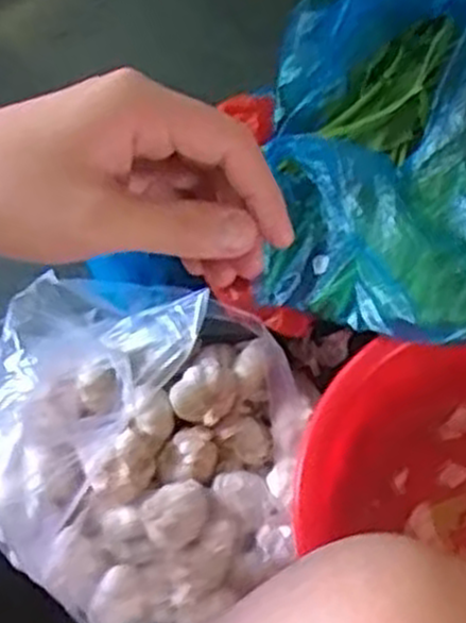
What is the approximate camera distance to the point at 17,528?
742mm

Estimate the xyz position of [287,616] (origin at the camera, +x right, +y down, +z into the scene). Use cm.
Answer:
(2.1, 11.4, 32.1)

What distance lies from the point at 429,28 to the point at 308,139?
0.620ft

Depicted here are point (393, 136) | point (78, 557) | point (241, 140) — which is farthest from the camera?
point (393, 136)

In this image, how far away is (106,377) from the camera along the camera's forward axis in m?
0.76

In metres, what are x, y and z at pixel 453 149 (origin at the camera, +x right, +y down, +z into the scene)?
(0.186, -0.137, 0.701)

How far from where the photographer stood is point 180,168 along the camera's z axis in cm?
36.2

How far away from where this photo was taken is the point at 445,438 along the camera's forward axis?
0.82m

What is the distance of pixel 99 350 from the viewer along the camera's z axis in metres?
0.76

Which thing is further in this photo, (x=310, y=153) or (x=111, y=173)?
(x=310, y=153)

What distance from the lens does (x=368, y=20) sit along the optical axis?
30.21 inches

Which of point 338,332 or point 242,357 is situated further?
point 338,332

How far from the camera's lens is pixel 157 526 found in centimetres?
71.3

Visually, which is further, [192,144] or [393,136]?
[393,136]

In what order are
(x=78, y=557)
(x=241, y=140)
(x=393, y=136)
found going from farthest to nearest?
(x=393, y=136) → (x=78, y=557) → (x=241, y=140)

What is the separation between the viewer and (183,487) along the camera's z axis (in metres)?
0.71

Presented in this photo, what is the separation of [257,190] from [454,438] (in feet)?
1.81

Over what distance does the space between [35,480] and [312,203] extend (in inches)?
13.29

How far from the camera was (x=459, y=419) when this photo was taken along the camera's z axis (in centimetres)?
81.7

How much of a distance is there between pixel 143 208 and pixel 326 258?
43.8 cm

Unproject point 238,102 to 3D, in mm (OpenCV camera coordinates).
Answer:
(5, -199, 803)

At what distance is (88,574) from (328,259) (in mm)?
330

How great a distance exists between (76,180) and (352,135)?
534 millimetres
